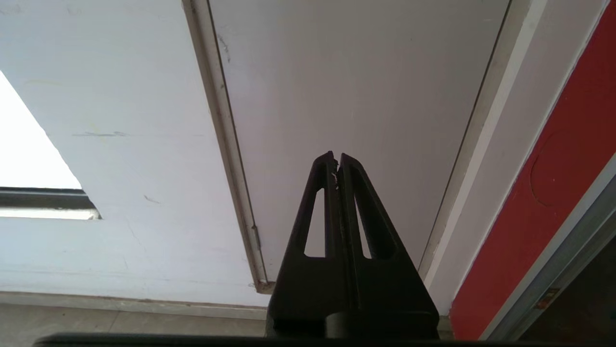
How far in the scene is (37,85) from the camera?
24.82 inches

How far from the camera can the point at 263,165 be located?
76.5 cm

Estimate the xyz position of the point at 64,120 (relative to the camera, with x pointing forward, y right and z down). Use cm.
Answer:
(67.9, -53.3, -11.9)

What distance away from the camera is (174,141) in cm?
69.6

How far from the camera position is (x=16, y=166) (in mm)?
878

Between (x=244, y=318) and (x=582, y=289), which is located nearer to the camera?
(x=582, y=289)

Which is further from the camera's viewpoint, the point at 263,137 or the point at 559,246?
the point at 263,137

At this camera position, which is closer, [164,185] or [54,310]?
[164,185]

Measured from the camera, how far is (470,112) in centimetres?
63.6

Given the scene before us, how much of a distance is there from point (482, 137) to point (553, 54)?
18.9 centimetres

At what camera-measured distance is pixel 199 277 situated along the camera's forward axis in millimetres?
1054

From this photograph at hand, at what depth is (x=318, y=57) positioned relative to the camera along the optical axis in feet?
1.934

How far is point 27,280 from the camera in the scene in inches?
45.60

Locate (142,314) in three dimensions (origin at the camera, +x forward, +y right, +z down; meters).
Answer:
(1.206, -0.646, 0.549)

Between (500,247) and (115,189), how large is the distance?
97.2 centimetres

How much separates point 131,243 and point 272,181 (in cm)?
51.8

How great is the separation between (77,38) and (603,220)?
0.963 metres
